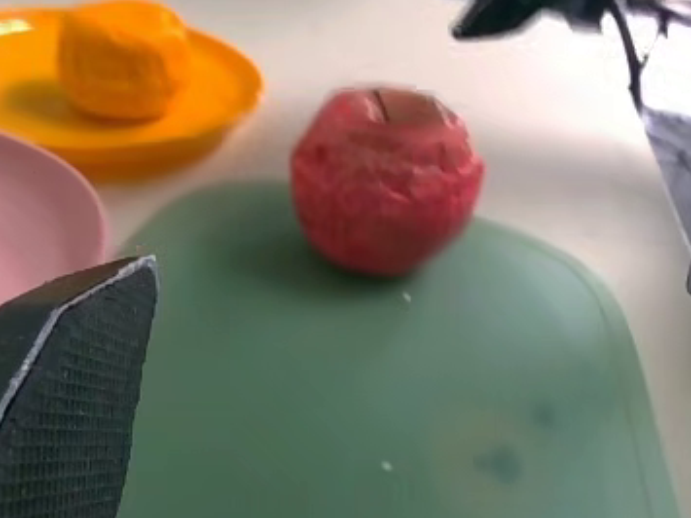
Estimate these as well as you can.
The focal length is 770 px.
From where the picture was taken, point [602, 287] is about 34.1 cm away.
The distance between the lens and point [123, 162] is 35.9 cm.
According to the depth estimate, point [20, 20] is 46.8 cm from the camera.
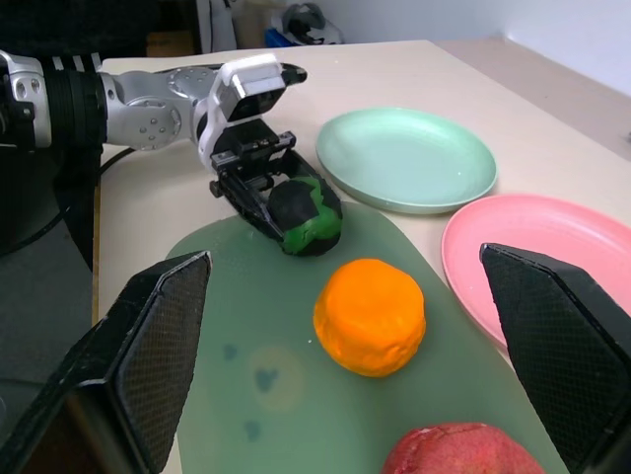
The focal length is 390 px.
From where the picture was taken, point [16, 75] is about 27.4 cm away.
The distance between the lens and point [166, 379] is 7.1 cm.
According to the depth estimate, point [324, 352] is 26.5 cm from the camera.
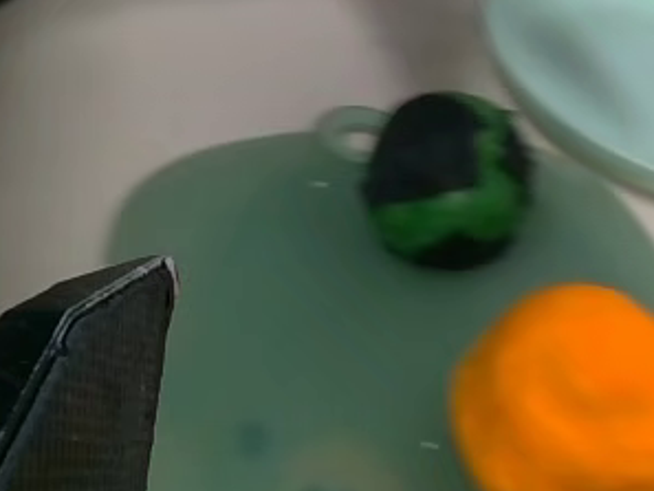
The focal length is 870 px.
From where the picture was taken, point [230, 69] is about 37.4 cm away.
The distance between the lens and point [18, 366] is 7.0 cm.
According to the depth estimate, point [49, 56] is 36.4 cm from the camera.
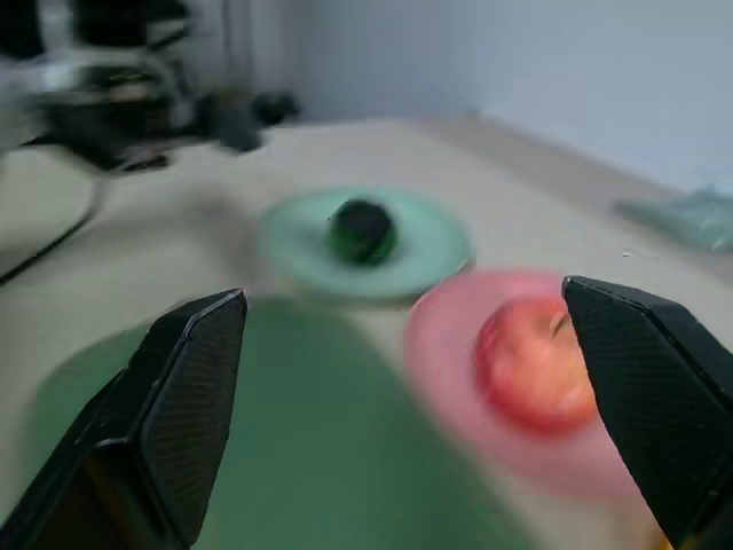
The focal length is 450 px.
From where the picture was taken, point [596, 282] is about 8.8 cm away.
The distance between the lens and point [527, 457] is 24.3 cm.
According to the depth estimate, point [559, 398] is 23.6 cm from the camera.
